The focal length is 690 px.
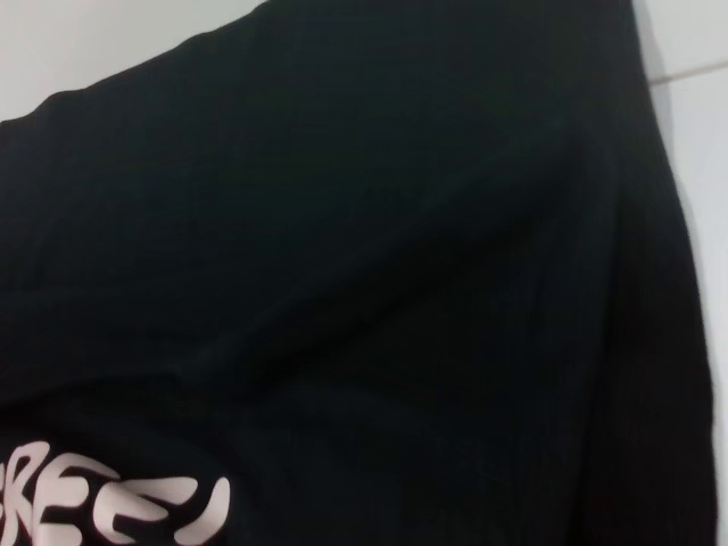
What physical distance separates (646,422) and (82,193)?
401 mm

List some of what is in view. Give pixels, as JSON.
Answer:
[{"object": "shirt", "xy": [341, 251]}]

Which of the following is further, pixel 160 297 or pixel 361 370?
pixel 160 297

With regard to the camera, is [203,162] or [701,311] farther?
[203,162]

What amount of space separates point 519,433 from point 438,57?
22.6 cm

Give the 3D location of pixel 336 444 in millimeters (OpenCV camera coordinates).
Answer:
(-14, 68, 277)

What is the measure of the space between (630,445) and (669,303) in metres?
0.055

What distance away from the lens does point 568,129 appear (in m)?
0.305

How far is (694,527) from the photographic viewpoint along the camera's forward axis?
21.3 cm

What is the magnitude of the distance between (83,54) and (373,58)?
13.69 inches

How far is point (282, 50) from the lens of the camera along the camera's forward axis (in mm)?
464

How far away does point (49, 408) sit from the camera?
1.202 feet

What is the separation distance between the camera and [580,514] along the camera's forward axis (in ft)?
0.753

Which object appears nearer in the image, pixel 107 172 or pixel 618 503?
pixel 618 503

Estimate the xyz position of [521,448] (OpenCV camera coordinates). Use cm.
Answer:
(5.3, 6.1, 24.2)

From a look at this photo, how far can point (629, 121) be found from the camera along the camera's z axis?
0.988 ft

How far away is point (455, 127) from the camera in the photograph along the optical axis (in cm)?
34.8

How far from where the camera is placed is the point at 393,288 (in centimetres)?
29.7
